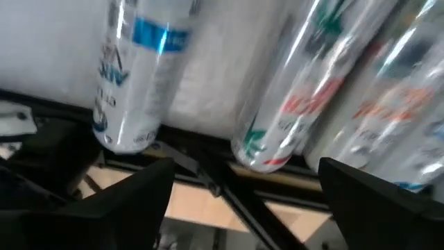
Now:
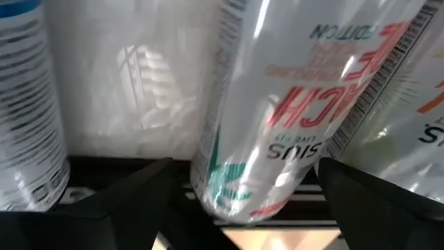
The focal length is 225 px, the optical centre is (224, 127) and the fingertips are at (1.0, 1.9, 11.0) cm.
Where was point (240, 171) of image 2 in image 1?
[263, 134]
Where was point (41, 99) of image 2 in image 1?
[169, 90]
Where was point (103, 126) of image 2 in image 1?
[180, 108]
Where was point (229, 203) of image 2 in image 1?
[253, 154]
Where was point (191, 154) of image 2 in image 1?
[230, 134]
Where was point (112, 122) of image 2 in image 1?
[185, 106]
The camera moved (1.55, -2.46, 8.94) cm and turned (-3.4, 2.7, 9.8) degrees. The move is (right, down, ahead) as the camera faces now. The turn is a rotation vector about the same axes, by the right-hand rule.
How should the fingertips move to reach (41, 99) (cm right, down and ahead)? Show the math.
Same point in image 1: (169, 90)
Lens distortion: small
With the camera's turn undone = (169, 90) rotated by (3.4, -2.7, -9.8) degrees = (150, 87)
Parallax in x = 150 - 41 = 109 px
Pixels from centre = 150 - 224 = -74 px
Depth = (focal length * move right - pixels from centre * move ahead) / parallax = (225 * 1.55 - (-74) * 8.94) / 109 = (348.75 - (-661.56)) / 109 = 1010.31 / 109 = 9.3 cm
Right of the camera = (x - centre x) * depth / focal length = (41 - 224) * 9.3 / 225 = -7.6 cm
Down from the camera = (y - centre y) * depth / focal length = (99 - 127) * 9.3 / 225 = -1.2 cm
Offset = (right, down, depth) - fingertips = (-7.6, -1.2, 9.3) - (1.0, 1.9, 11.0) = (-8.6, -3.1, -1.7) cm
Between the fingers? no
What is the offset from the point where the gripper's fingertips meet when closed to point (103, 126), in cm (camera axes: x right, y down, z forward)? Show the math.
Same point in image 1: (180, 108)
Lens distortion: small
With the camera's turn undone = (180, 108) rotated by (3.4, -2.7, -9.8) degrees = (165, 103)
Parallax in x = 165 - 103 = 62 px
Pixels from centre = 165 - 224 = -59 px
Depth = (focal length * move right - pixels from centre * move ahead) / parallax = (225 * 1.55 - (-59) * 8.94) / 62 = (348.75 - (-527.46)) / 62 = 876.21 / 62 = 14.1 cm
Right of the camera = (x - centre x) * depth / focal length = (103 - 224) * 14.1 / 225 = -7.6 cm
Down from the camera = (y - centre y) * depth / focal length = (126 - 127) * 14.1 / 225 = -0.1 cm
Offset = (right, down, depth) - fingertips = (-7.6, -0.1, 14.1) - (1.0, 1.9, 11.0) = (-8.6, -2.0, 3.1) cm
Between the fingers? no
